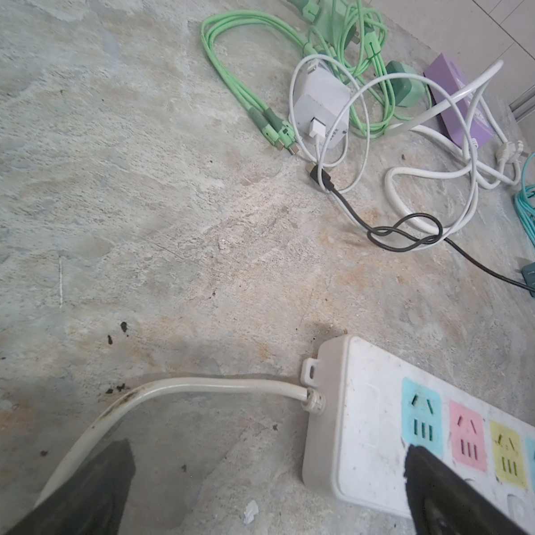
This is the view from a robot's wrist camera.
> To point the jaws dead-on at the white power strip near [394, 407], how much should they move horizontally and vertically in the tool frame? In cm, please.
right by 7.3 centimetres, then down by 4.7 centimetres
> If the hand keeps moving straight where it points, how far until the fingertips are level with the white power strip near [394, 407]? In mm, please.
approximately 61 millimetres
